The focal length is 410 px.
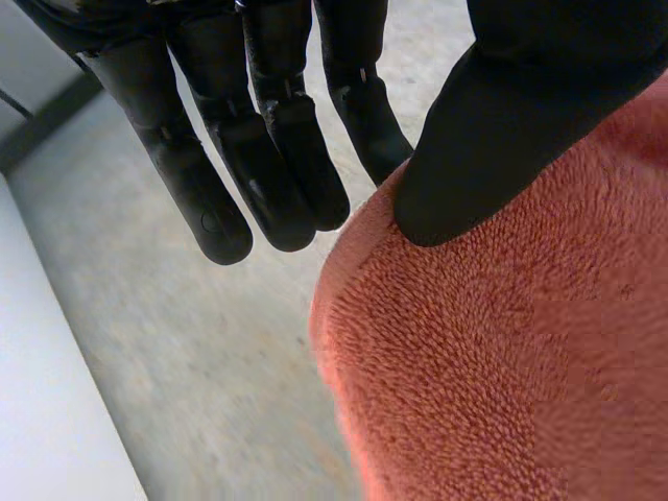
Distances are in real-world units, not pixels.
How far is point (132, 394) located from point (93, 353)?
0.474 feet

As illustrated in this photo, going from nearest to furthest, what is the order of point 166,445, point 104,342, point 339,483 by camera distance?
point 339,483, point 166,445, point 104,342

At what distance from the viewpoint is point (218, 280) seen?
28.01 inches

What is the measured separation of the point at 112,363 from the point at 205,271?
0.23 m

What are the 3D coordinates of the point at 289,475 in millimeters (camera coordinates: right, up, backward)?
(-58, -282, -518)

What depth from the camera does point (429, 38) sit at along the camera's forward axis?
815 millimetres

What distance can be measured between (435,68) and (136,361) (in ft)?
2.48

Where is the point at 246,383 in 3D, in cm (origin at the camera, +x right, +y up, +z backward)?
(-12.9, -19.0, -60.0)

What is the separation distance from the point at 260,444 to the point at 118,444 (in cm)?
25.8

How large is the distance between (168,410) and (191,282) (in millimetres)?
219

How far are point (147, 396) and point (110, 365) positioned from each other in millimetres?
117

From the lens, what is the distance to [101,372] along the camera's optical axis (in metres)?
0.72

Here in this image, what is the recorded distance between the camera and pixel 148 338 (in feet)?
2.32

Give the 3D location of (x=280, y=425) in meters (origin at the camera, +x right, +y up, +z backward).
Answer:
(-0.074, -0.232, -0.553)

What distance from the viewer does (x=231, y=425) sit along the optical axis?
579 mm

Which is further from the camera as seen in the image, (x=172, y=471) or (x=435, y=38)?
(x=435, y=38)

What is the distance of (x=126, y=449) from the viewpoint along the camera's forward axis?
2.073ft

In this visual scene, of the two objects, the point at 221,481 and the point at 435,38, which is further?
the point at 435,38

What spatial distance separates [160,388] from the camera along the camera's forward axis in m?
0.65

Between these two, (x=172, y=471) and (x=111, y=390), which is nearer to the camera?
(x=172, y=471)

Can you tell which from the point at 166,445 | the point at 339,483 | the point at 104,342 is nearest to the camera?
the point at 339,483

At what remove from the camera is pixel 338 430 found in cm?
52.3

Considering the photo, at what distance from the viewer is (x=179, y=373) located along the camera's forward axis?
650 mm
